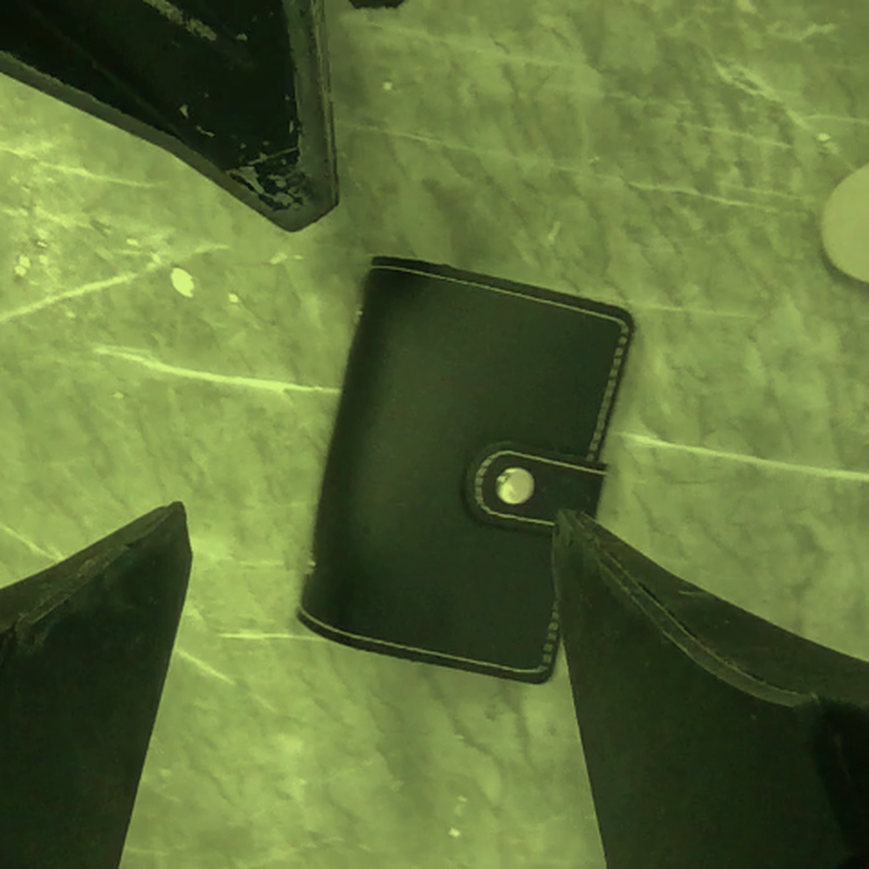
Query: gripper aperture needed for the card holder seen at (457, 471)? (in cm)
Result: 7.4 centimeters
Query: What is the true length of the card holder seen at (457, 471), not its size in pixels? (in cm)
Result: 10.4 centimeters
